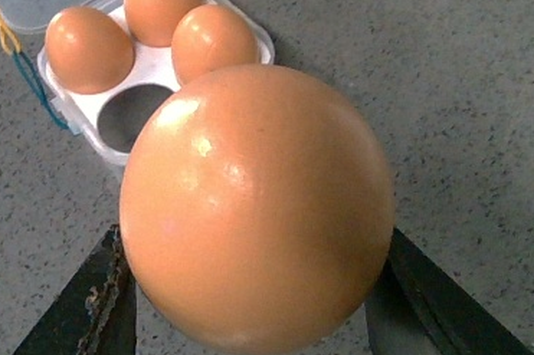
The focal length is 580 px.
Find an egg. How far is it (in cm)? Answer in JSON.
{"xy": [256, 203], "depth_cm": 7.1}
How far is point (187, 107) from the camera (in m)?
0.080
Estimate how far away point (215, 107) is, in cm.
7.8
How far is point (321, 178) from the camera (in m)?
0.073
